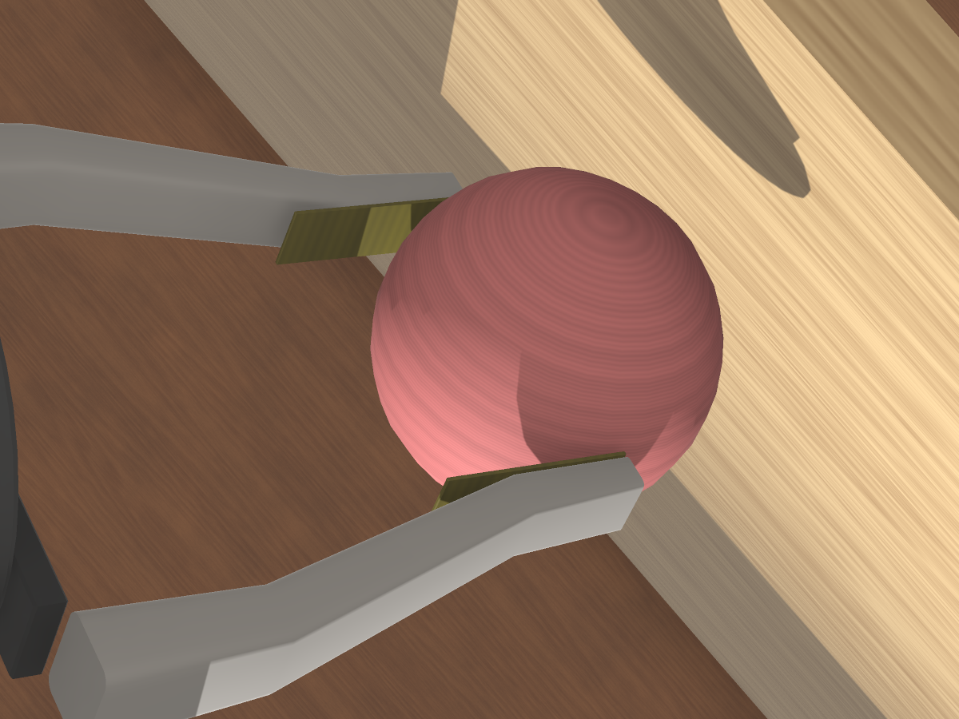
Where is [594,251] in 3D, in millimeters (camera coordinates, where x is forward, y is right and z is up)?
(533, 21, 20)

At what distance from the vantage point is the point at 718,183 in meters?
0.63

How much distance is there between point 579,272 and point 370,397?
47.58 inches

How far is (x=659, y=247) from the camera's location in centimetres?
54.1

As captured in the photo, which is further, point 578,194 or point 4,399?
point 578,194

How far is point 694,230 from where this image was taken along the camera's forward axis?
699 mm

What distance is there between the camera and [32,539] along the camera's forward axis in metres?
0.47

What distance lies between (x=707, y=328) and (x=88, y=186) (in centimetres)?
11.7

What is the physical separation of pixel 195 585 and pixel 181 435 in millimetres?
88

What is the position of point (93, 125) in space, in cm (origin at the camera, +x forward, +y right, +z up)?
(175.2, -22.8, 13.9)

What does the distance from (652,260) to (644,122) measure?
0.12 metres

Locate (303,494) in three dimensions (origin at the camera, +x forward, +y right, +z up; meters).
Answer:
(1.730, -0.103, -0.079)

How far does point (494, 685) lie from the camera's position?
1.72m

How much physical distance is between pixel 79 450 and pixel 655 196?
1062mm

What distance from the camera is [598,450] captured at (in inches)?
21.07

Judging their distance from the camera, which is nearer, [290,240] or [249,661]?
[249,661]

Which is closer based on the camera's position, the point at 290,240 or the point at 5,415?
the point at 5,415

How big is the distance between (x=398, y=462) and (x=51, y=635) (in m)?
1.26

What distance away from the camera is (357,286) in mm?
1742

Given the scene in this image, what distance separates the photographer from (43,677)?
171.9cm

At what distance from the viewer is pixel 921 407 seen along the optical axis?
2.032ft
